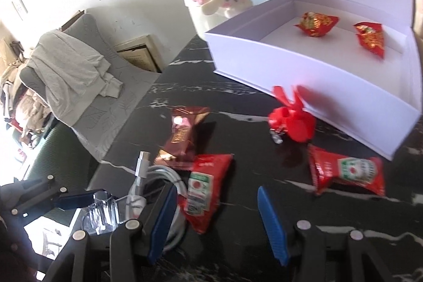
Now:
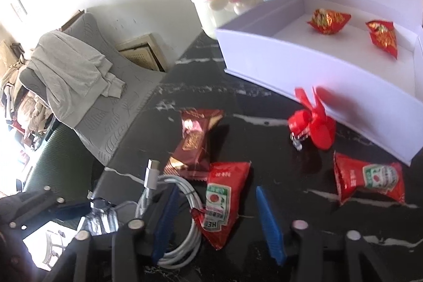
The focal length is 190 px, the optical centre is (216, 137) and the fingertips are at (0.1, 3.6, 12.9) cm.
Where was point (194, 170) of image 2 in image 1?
[181, 161]
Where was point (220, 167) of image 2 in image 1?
[204, 158]
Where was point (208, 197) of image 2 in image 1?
[191, 184]
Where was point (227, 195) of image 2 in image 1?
[208, 183]
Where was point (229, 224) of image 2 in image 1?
[211, 209]
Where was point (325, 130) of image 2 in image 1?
[302, 125]
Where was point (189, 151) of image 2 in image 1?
[177, 143]
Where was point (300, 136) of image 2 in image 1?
[279, 130]
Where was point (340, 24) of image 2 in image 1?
[328, 27]
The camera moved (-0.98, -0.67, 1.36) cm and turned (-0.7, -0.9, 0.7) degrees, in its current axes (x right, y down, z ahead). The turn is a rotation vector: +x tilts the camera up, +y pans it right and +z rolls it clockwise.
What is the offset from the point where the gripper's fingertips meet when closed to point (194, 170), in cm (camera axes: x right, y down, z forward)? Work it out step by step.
Same point in image 1: (181, 161)
Lens distortion: small
With the camera's turn undone = (181, 161) rotated by (0.7, 0.9, -0.7) degrees = (184, 159)
Disparity in y = 159 - 170 = -11 px
Pixels from centre = 159 - 137 = 22 px
Depth = (focal length * move down - pixels from centre * move ahead) / disparity = (190 * (-0.67) - 22 * 1.36) / (-11) = (-127.3 - 29.92) / (-11) = -157.22 / (-11) = 14.3 cm
Right of the camera = (x - centre x) * depth / focal length = (194 - 216) * 14.3 / 190 = -1.7 cm
Down from the camera = (y - centre y) * depth / focal length = (170 - 137) * 14.3 / 190 = 2.5 cm
From the fingertips = (right, down, depth) - fingertips = (-1.7, 2.5, 14.3) - (0.1, 3.6, 12.9) = (-1.8, -1.1, 1.4) cm
Between the fingers? no
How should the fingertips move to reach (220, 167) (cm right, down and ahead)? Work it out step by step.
Same point in image 1: (204, 158)
Lens distortion: small
With the camera's turn undone = (204, 158) rotated by (0.7, 0.9, -0.7) degrees = (207, 156)
Disparity in x = 207 - 220 = -13 px
Pixels from centre = 207 - 216 = -9 px
Depth = (focal length * move right - pixels from centre * move ahead) / disparity = (190 * (-0.98) - (-9) * 1.36) / (-13) = (-186.2 - (-12.24)) / (-13) = -173.96 / (-13) = 13.4 cm
Right of the camera = (x - centre x) * depth / focal length = (220 - 216) * 13.4 / 190 = 0.3 cm
Down from the camera = (y - centre y) * depth / focal length = (167 - 137) * 13.4 / 190 = 2.1 cm
From the fingertips = (right, down, depth) - fingertips = (0.3, 2.1, 13.4) - (0.1, 3.6, 12.9) = (0.2, -1.5, 0.5) cm
Between the fingers? maybe
